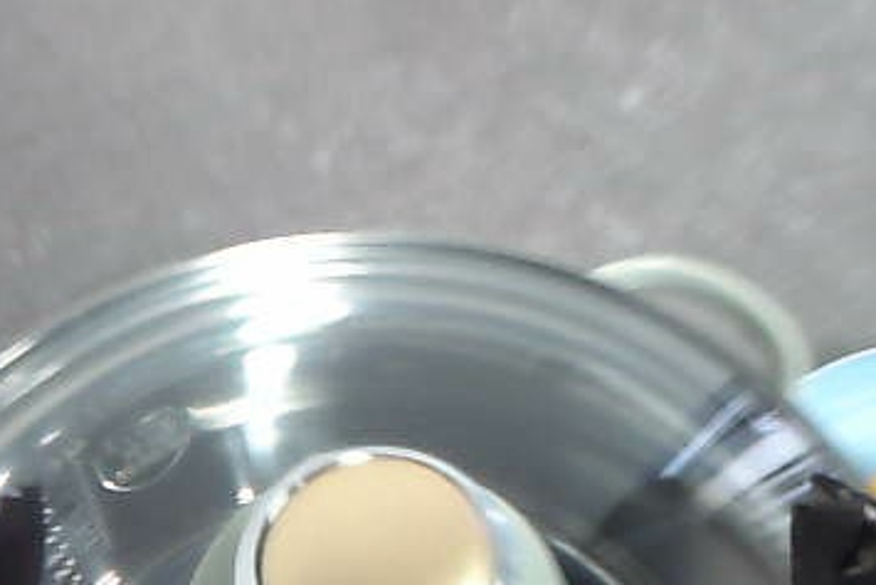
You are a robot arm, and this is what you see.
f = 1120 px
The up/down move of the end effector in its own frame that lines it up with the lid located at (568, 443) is 7.1 cm down.
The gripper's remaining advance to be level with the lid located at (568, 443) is 15.0 cm.
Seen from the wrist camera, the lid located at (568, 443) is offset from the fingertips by 3.8 cm right.
